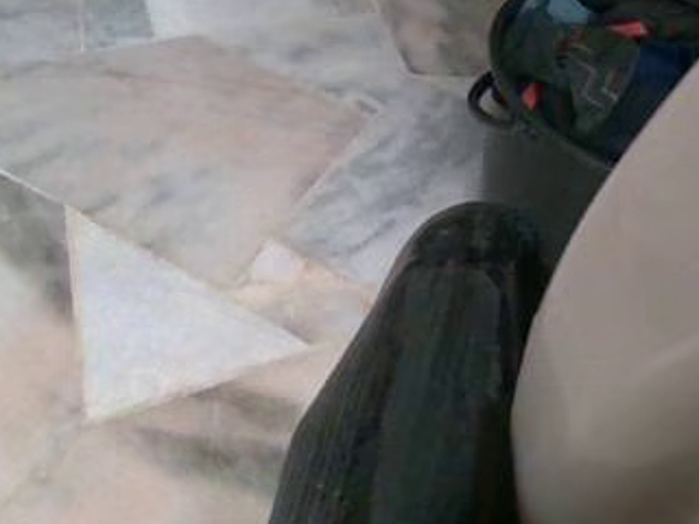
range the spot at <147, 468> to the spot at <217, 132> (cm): 41.4
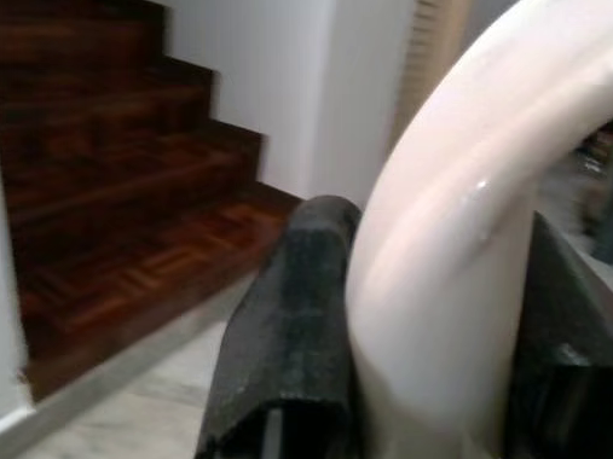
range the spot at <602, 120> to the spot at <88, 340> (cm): 103.7
